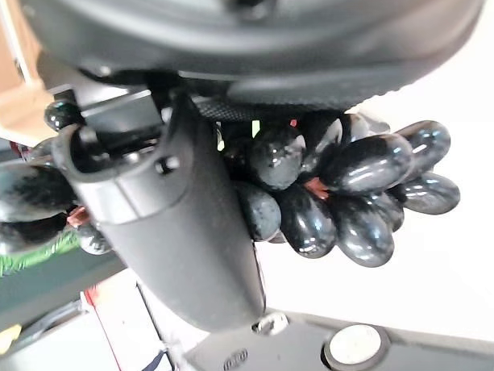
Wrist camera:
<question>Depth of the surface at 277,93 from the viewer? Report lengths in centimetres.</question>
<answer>About 6.3 cm</answer>
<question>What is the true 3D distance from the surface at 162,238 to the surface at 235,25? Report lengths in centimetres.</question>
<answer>About 5.0 cm</answer>
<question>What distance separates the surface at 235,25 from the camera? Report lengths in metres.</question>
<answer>About 0.045 m</answer>
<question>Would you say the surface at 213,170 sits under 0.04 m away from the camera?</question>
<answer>No</answer>
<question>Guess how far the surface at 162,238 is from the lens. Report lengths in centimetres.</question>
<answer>About 6.2 cm</answer>
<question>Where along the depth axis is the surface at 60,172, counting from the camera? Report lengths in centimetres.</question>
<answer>About 8.3 cm</answer>
